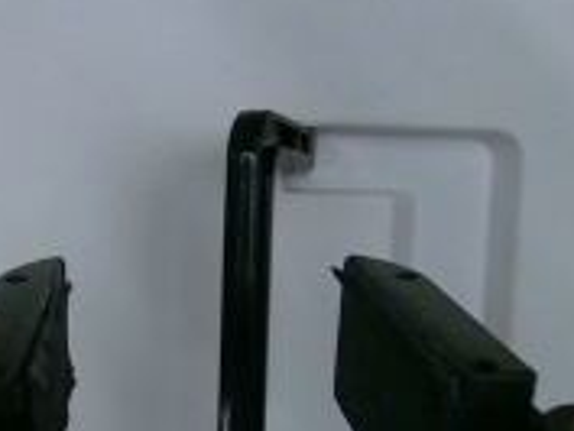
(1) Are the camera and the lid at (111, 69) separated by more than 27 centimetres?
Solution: No
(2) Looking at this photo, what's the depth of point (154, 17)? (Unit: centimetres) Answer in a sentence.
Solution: The distance from the camera to point (154, 17) is 19.0 centimetres.
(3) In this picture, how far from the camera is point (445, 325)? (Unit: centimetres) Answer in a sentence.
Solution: Measured from the camera, point (445, 325) is 8.5 centimetres away.
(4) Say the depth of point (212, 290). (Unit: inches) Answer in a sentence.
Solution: Point (212, 290) lies at roughly 7.7 inches from the camera.
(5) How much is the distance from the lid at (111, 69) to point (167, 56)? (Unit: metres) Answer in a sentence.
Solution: A string stretched from the lid at (111, 69) to point (167, 56) would measure 0.015 metres.
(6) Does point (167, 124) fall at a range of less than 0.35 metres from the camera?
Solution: Yes
